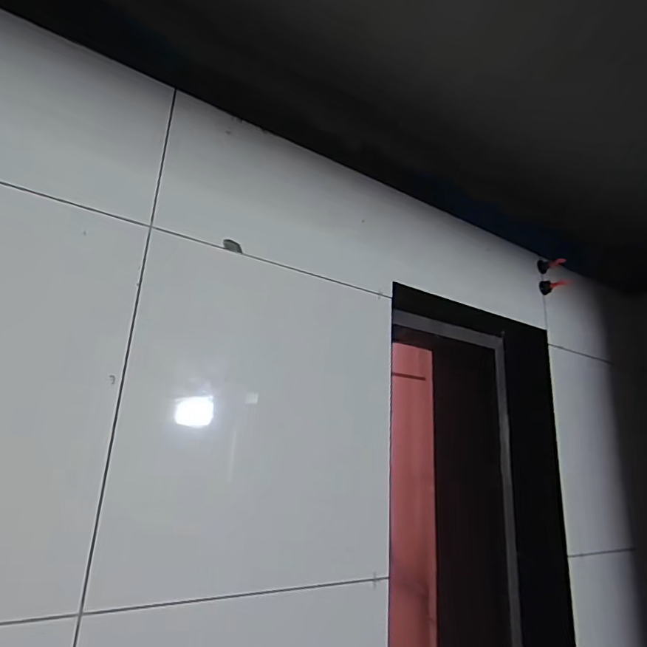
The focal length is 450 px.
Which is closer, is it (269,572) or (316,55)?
(269,572)

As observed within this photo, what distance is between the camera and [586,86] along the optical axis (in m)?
0.79

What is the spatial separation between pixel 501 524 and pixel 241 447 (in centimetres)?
59.6

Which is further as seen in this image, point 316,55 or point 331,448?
point 316,55

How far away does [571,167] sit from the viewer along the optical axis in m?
0.86

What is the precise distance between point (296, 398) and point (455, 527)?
59.4 cm

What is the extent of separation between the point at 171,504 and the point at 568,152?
0.91 meters

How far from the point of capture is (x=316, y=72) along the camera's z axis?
0.78m

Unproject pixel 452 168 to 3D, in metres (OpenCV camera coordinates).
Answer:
(0.272, -0.327, 0.952)

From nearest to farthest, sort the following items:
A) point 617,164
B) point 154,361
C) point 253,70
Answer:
point 154,361, point 253,70, point 617,164

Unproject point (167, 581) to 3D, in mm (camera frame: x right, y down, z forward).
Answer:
(-184, 304, 529)

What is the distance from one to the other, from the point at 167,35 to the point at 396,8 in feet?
1.21

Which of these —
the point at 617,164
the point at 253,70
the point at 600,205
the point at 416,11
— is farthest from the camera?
the point at 600,205

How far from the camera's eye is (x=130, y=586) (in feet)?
1.68

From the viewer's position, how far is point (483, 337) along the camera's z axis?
1029mm

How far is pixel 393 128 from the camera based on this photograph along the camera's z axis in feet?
2.77

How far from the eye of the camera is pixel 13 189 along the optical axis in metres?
0.46

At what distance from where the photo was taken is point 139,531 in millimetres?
533

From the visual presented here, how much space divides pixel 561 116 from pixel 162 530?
0.95m

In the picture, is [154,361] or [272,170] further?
[272,170]

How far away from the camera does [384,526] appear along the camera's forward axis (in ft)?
1.99

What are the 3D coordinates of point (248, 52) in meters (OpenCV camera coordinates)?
(-0.127, -0.462, 0.765)

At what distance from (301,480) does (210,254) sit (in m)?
0.32
